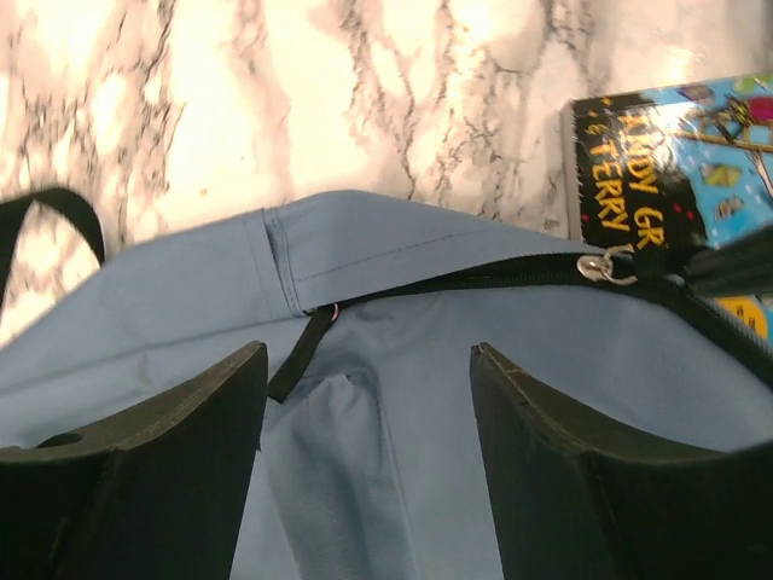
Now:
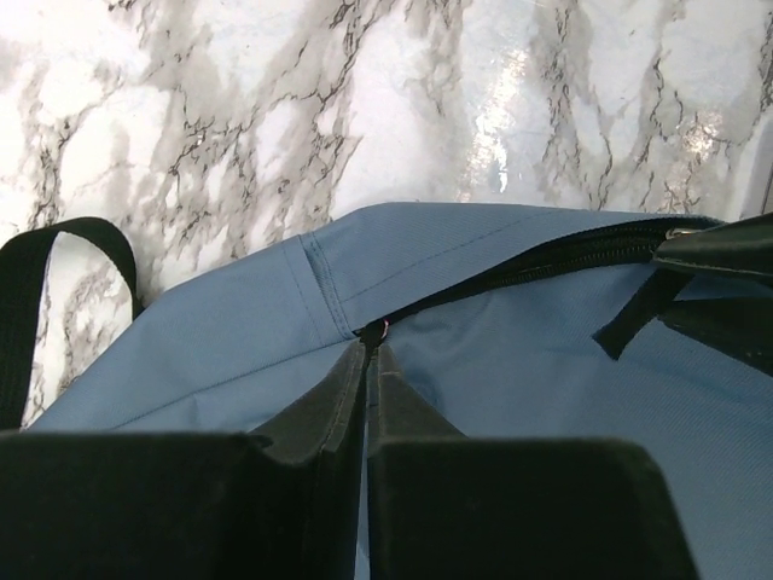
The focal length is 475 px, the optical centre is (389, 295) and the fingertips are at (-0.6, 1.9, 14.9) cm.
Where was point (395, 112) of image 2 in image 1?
[213, 75]
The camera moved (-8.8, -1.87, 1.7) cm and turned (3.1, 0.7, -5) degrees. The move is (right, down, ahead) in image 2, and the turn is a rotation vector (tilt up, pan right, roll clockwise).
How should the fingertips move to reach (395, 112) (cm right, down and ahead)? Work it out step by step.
Match in image 1: (213, 75)
Lens distortion: small
With the camera's turn undone = (213, 75) rotated by (-3.1, -0.7, 5) degrees = (229, 90)
Disparity in x = 229 - 395 = -166 px
Pixels from centre = 229 - 389 = -160 px
Depth = (focal length · move right - pixels from centre · move ahead) / disparity = (475 · (-8.8) - (-160) · 1.7) / (-166) = (-4180 - (-272)) / (-166) = -3908 / (-166) = 23.5 cm
Right of the camera = (x - centre x) · depth / focal length = (395 - 389) · 23.5 / 475 = 0.3 cm
Down from the camera = (y - centre y) · depth / focal length = (112 - 295) · 23.5 / 475 = -9.1 cm
From the fingertips = (right, down, depth) - fingertips = (0.3, -9.1, 23.5) - (-0.6, 1.9, 14.9) = (0.9, -11.0, 8.6) cm
Between the fingers? no
